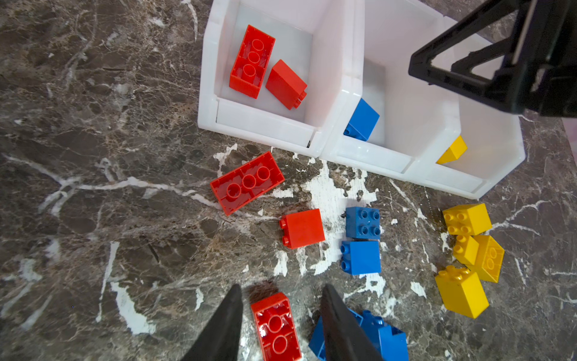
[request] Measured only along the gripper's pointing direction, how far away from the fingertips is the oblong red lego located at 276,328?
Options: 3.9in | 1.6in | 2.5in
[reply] 1.6in
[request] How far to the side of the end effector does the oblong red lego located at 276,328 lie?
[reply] left 0.1in
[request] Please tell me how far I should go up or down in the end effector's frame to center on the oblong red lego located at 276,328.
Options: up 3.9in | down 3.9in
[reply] down 3.9in
